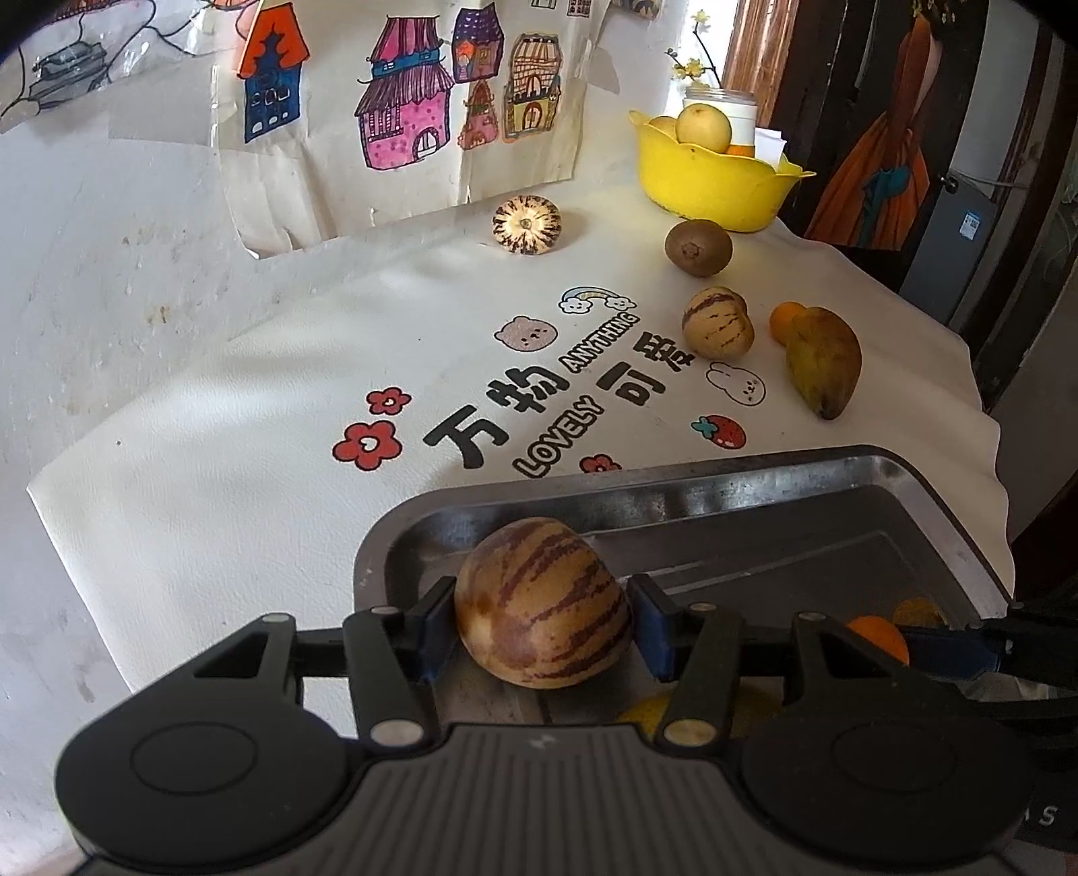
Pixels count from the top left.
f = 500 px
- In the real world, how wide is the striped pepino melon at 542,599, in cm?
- 4.4 cm
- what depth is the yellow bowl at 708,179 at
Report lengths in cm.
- 42.3 cm
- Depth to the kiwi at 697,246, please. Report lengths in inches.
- 14.3 in
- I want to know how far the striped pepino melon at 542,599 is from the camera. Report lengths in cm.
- 12.1 cm
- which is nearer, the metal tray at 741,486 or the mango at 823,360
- The metal tray
